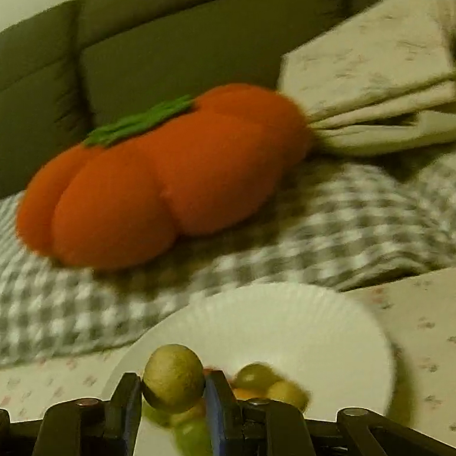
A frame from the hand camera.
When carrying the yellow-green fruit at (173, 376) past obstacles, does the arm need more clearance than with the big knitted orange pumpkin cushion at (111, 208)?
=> No.
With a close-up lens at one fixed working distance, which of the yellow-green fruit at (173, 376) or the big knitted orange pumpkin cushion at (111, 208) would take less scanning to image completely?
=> The yellow-green fruit.
